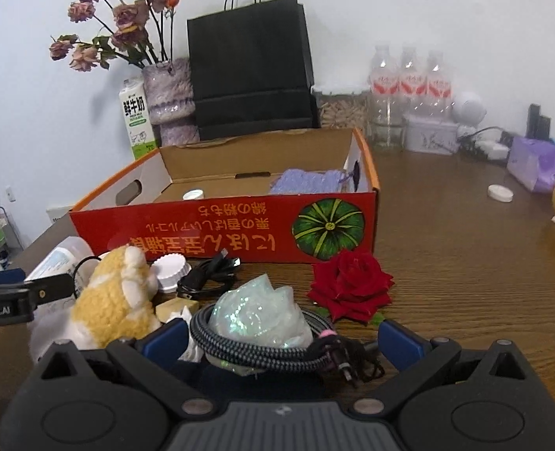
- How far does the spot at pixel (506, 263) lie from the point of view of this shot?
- 0.221 m
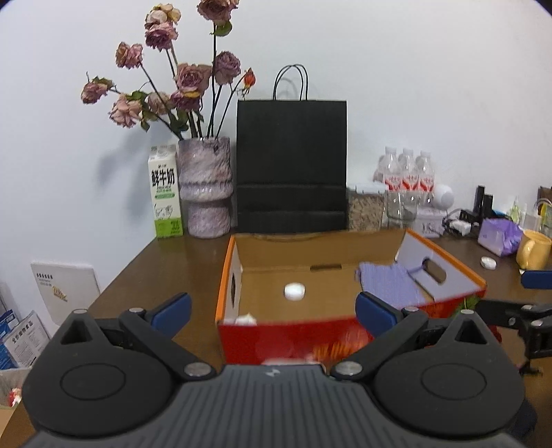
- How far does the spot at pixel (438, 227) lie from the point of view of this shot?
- 0.602 m
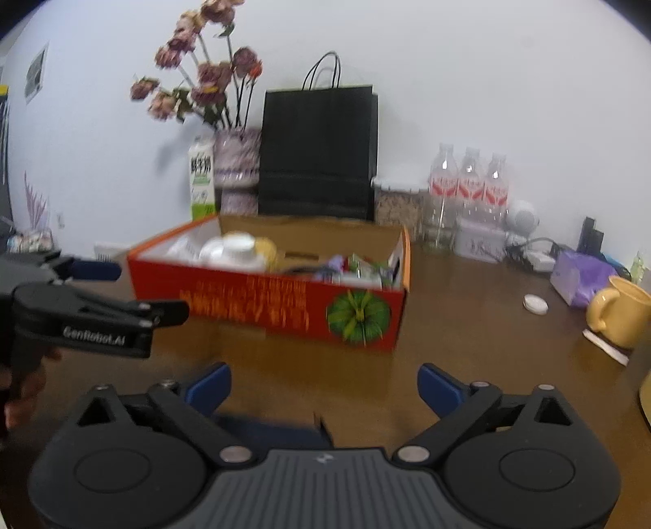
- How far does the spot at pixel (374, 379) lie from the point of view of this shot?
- 0.257 m
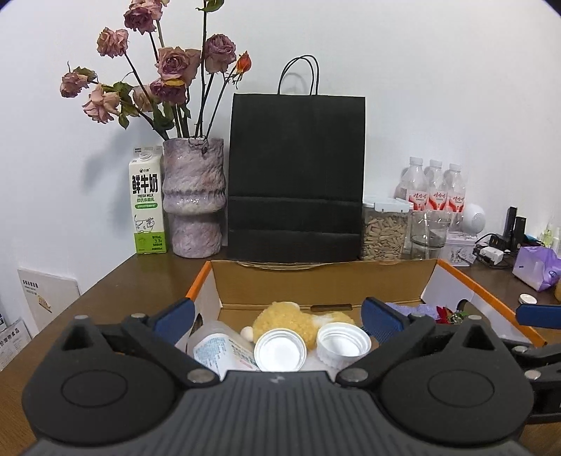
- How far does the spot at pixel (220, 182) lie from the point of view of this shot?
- 0.507 m
